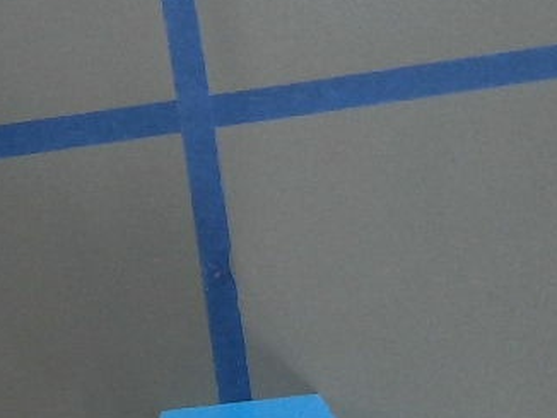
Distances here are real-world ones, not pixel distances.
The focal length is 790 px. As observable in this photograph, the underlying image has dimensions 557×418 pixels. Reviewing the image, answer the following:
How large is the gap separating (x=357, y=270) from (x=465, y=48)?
7.3 cm

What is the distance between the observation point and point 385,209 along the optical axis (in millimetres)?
240

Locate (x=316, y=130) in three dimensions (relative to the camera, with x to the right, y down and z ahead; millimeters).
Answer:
(11, -23, 238)

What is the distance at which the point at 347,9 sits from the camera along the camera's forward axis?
237 mm

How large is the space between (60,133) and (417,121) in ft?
0.35

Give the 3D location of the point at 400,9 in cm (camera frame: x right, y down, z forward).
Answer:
(3.6, -6.0, 23.8)

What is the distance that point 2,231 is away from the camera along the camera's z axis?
0.23 m

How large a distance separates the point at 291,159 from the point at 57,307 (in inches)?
3.26

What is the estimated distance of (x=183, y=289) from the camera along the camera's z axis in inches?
9.28

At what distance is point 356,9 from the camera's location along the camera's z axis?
0.779 feet

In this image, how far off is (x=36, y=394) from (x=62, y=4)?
0.12m

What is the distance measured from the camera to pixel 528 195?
24.3cm

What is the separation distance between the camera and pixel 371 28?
23.8 cm

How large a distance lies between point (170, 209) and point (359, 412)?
0.271ft

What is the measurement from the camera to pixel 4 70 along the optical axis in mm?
230

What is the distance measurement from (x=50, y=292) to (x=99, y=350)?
2.3 centimetres

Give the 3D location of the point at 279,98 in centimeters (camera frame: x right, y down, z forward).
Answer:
(0.0, -3.3, 23.7)

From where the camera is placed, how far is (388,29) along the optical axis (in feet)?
0.78
